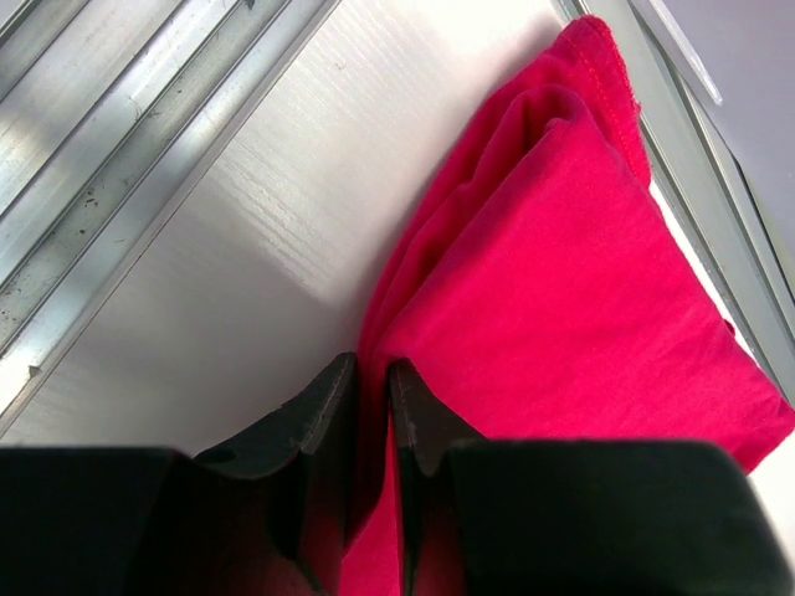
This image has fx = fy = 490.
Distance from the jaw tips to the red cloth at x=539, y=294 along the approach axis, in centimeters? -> The red cloth is 3.0 cm ahead.
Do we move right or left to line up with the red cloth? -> Pretty sure it's right.
